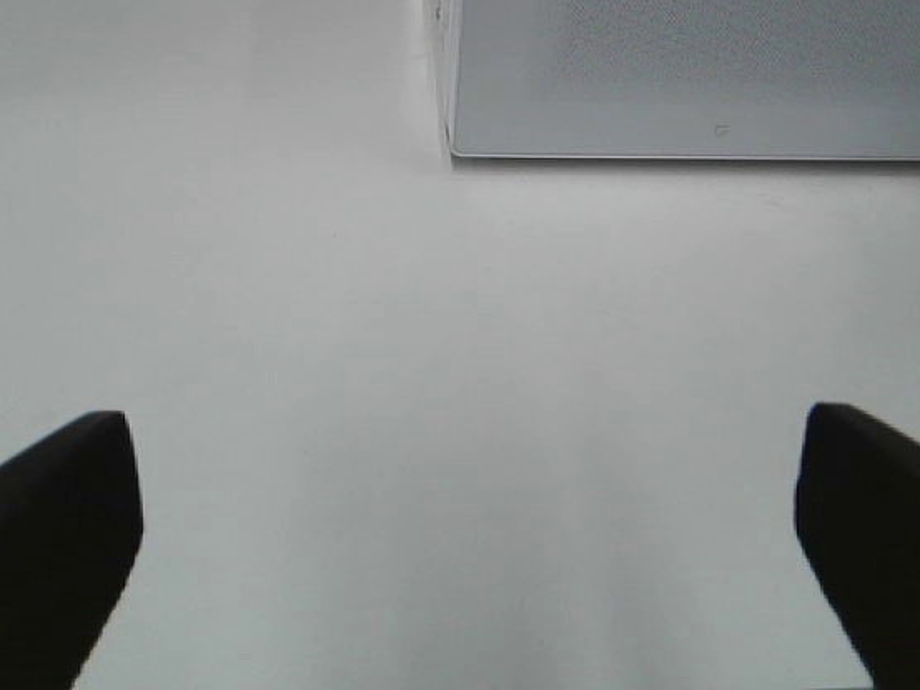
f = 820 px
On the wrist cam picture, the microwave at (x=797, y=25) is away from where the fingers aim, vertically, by 0.028 m up.
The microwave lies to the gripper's right.
